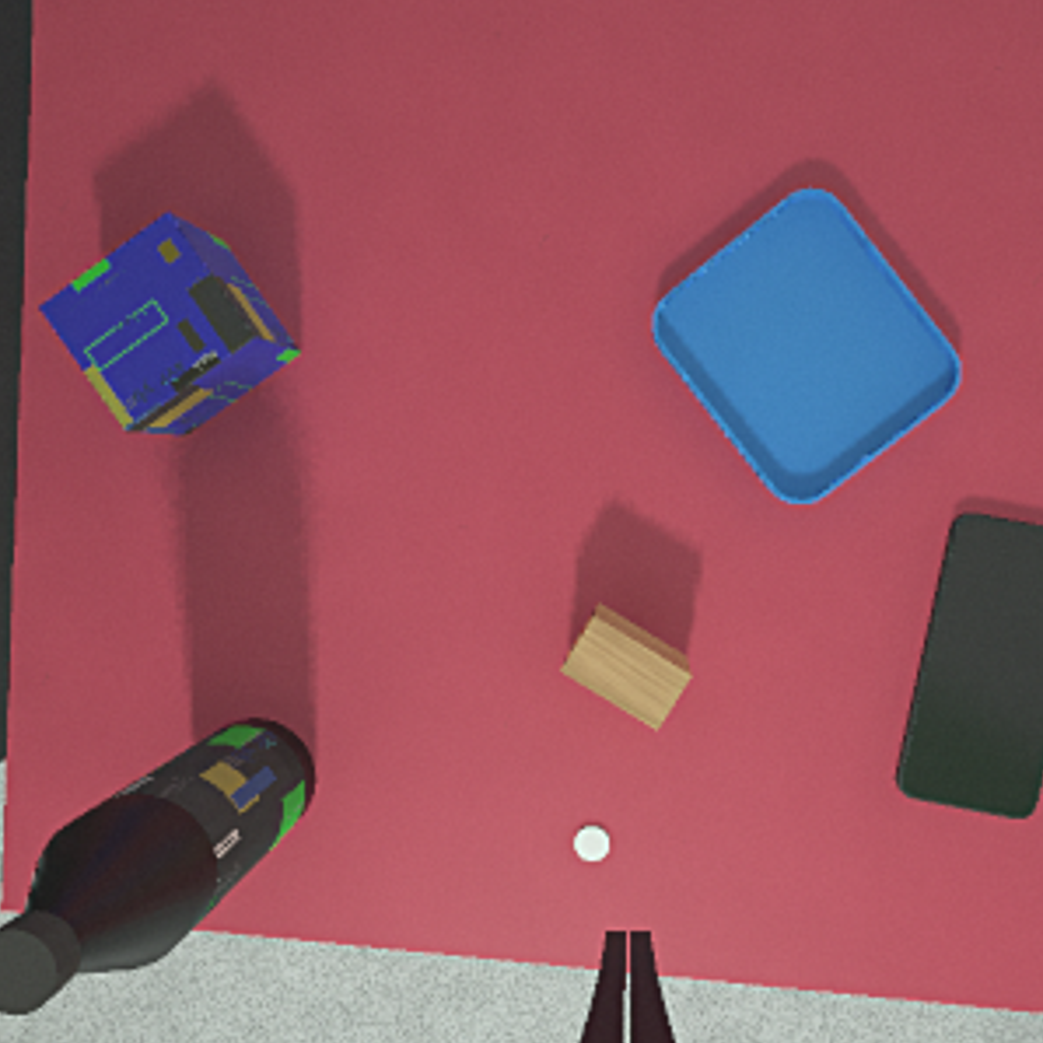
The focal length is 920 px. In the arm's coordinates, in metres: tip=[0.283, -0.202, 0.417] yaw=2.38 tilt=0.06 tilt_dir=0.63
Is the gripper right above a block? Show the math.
Block: pixel (628, 666)
Where the gripper would land: (636, 618)
Offset right in the picture: about -0.004 m
Offset up in the picture: about -0.016 m
Picture right, in the arm's axes = (cos(yaw), sin(yaw)) = (cos(2.38), sin(2.38)) = (-0.724, 0.690)
Picture up, in the arm's axes = (-sin(yaw), cos(yaw)) = (-0.690, -0.724)
Move = offset right * picture right + offset up * picture up = -0.004 * (-0.724, 0.690) + (-0.016) * (-0.690, -0.724) = (0.014, 0.009) m
Goal = tip + move = (0.283, -0.202) + (0.014, 0.009) = (0.297, -0.193) m
Distance to move = sqrt(0.014^2 + 0.009^2) = 0.017 m
Lined up (within 0.02 m)? 0.017 < 0.02, so yes
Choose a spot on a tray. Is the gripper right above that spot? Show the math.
Tray: pixel (806, 348)
Where the gripper would land: (636, 618)
Offset right in the picture: about 0.088 m
Offset up in the picture: about 0.141 m
Picture right, in the arm's axes = (cos(yaw), sin(yaw)) = (cos(2.38), sin(2.38)) = (-0.724, 0.690)
Picture up, in the arm's axes = (-sin(yaw), cos(yaw)) = (-0.690, -0.724)
Move = offset right * picture right + offset up * picture up = 0.088 * (-0.724, 0.690) + 0.141 * (-0.690, -0.724) = (-0.161, -0.041) m
Goal = tip + move = (0.283, -0.202) + (-0.161, -0.041) = (0.122, -0.243) m
Distance to move = sqrt((-0.161)^2 + (-0.041)^2) = 0.166 m
Lined up (within 0.02 m)? 0.166 >= 0.02, so no
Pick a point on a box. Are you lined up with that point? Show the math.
Box: pixel (169, 327)
Where the gripper would land: (636, 618)
Offset right in the picture: about -0.217 m
Offset up in the picture: about 0.145 m
Picture right, in the arm's axes = (cos(yaw), sin(yaw)) = (cos(2.38), sin(2.38)) = (-0.724, 0.690)
Picture up, in the arm's axes = (-sin(yaw), cos(yaw)) = (-0.690, -0.724)
Move = offset right * picture right + offset up * picture up = -0.217 * (-0.724, 0.690) + 0.145 * (-0.690, -0.724) = (0.057, -0.255) m
Goal = tip + move = (0.283, -0.202) + (0.057, -0.255) = (0.340, -0.457) m
Distance to move = sqrt(0.057^2 + (-0.255)^2) = 0.261 m
Lined up (within 0.02 m)? 0.261 >= 0.02, so no
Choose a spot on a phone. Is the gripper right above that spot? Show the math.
Phone: pixel (995, 666)
Where the gripper would land: (636, 618)
Offset right in the picture: about 0.186 m
Offset up in the picture: about -0.023 m
Picture right, in the arm's axes = (cos(yaw), sin(yaw)) = (cos(2.38), sin(2.38)) = (-0.724, 0.690)
Picture up, in the arm's axes = (-sin(yaw), cos(yaw)) = (-0.690, -0.724)
Move = offset right * picture right + offset up * picture up = 0.186 * (-0.724, 0.690) + (-0.023) * (-0.690, -0.724) = (-0.119, 0.145) m
Goal = tip + move = (0.283, -0.202) + (-0.119, 0.145) = (0.164, -0.057) m
Distance to move = sqrt((-0.119)^2 + 0.145^2) = 0.188 m
Lined up (within 0.02 m)? 0.188 >= 0.02, so no
